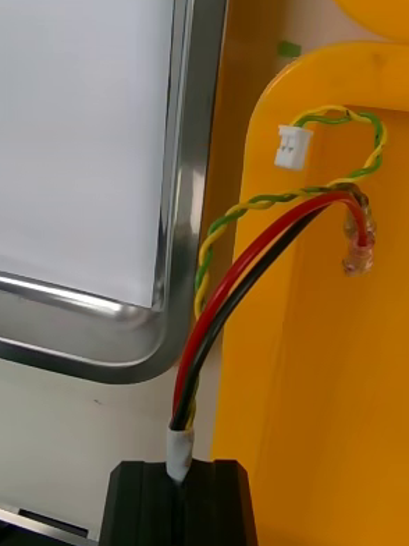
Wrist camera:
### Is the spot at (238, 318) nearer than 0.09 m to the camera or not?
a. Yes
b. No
b. No

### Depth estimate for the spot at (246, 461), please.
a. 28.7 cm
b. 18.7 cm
b. 18.7 cm

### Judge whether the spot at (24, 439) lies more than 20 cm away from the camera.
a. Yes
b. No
a. Yes

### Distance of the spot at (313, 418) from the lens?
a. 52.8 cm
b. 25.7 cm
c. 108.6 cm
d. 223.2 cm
b. 25.7 cm

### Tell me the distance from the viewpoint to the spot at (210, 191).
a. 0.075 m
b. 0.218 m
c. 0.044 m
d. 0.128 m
b. 0.218 m

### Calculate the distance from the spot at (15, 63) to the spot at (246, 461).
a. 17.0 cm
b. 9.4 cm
a. 17.0 cm

